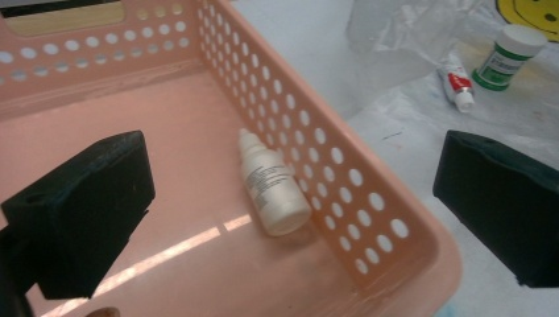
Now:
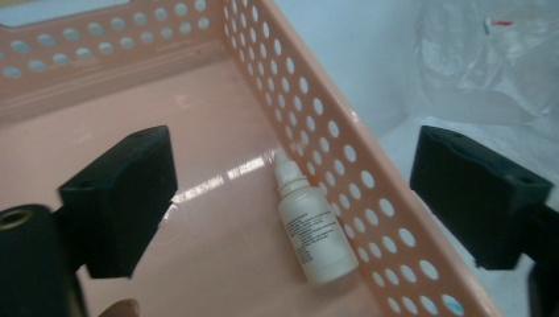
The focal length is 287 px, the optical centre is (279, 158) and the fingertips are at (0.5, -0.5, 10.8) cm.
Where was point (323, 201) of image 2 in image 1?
[279, 160]
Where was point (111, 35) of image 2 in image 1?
[105, 48]
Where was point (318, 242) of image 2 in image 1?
[271, 187]
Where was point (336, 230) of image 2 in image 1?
[289, 179]
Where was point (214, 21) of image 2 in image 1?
[193, 41]
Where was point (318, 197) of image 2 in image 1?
[273, 156]
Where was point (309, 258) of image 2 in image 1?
[264, 202]
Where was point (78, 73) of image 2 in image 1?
[75, 80]
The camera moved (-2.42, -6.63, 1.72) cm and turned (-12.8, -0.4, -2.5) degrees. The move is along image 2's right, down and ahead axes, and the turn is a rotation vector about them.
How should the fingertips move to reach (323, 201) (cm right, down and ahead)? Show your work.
Same point in image 1: (279, 160)
Lens distortion: small
With the camera's turn undone = (279, 160) rotated by (12.8, 0.4, 2.5) degrees = (282, 95)
Disparity in y = 95 - 201 = -106 px
Pixels from centre = 95 - 158 = -63 px
Depth = (focal length * move down - pixels from centre * move ahead) / disparity = (287 * (-6.63) - (-63) * 1.72) / (-106) = (-1902.81 - (-108.36)) / (-106) = -1794.45 / (-106) = 16.9 cm
Right of the camera = (x - centre x) * depth / focal length = (323 - 279) * 16.9 / 287 = 2.6 cm
Down from the camera = (y - centre y) * depth / focal length = (201 - 158) * 16.9 / 287 = 2.5 cm
Offset = (right, down, depth) - fingertips = (2.6, 2.5, 16.9) - (0.5, -0.5, 10.8) = (2.1, 3.0, 6.1) cm
Would closing now pinch that exact spot? no
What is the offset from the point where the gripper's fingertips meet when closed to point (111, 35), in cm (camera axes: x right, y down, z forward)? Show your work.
Same point in image 1: (105, 48)
Lens distortion: small
With the camera's turn undone = (105, 48) rotated by (12.8, 0.4, 2.5) degrees = (93, -42)
Disparity in y = -42 - 35 = -77 px
Pixels from centre = -42 - 158 = -200 px
Depth = (focal length * move down - pixels from centre * move ahead) / disparity = (287 * (-6.63) - (-200) * 1.72) / (-77) = (-1902.81 - (-344)) / (-77) = -1558.81 / (-77) = 20.2 cm
Right of the camera: about -12.0 cm
Down from the camera: about -8.8 cm
Offset = (right, down, depth) - fingertips = (-12.0, -8.8, 20.2) - (0.5, -0.5, 10.8) = (-12.5, -8.3, 9.4) cm
Would closing now pinch that exact spot? no
